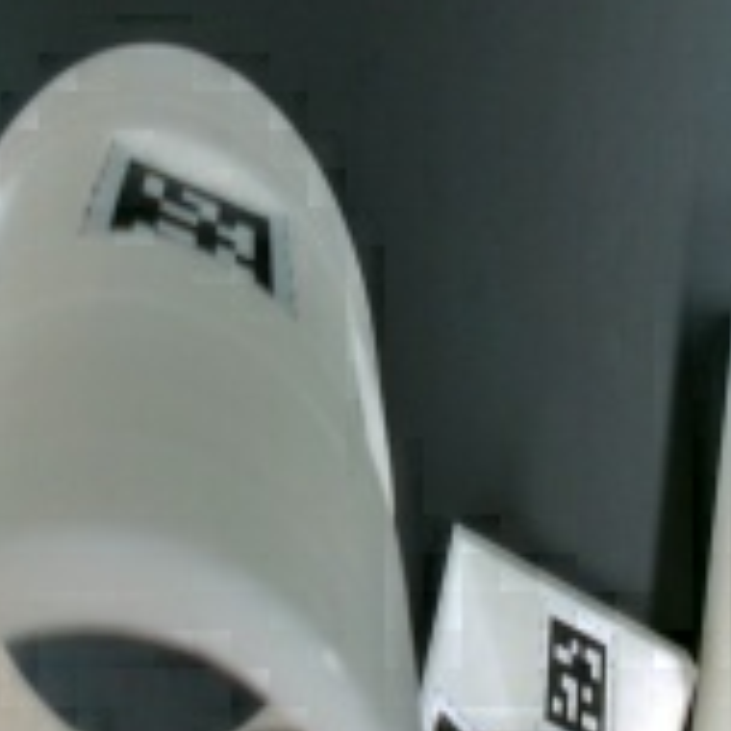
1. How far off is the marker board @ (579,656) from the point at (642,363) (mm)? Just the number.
59
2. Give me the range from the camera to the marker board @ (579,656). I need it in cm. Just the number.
25.2
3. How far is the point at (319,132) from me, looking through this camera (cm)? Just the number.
24.5
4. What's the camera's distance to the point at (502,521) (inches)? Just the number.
10.3
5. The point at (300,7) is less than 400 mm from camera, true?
Yes
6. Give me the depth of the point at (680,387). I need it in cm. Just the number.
26.0
